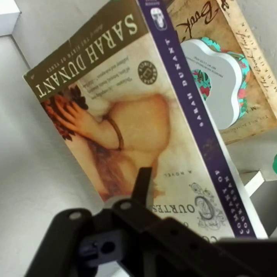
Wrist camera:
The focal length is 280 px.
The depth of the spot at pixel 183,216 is 18.0 centimeters.
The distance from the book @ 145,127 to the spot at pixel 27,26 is 19.3 centimeters.
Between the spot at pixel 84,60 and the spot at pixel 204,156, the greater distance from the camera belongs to the spot at pixel 84,60.
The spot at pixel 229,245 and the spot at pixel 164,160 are 8.4 centimeters apart.
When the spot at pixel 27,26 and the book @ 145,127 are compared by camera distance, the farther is the spot at pixel 27,26.
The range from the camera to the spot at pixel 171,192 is 17.9 centimeters.
